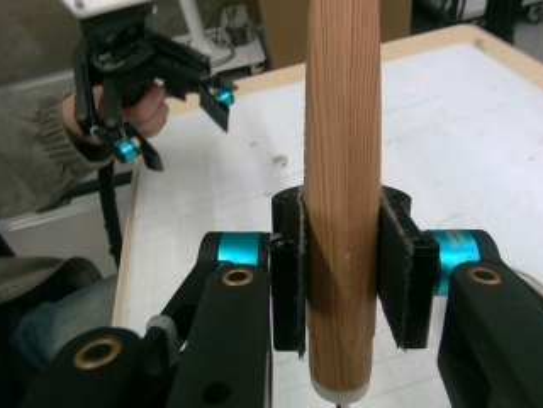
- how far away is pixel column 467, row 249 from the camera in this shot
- 2.9 in
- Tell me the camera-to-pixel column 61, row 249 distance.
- 55.3 in
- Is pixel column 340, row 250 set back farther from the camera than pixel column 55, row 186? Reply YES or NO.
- NO
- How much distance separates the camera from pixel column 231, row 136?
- 19.1 in
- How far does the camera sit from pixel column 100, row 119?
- 12.2 in
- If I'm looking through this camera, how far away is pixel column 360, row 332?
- 3.5 in
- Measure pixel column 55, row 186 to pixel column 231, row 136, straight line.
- 8.1 in
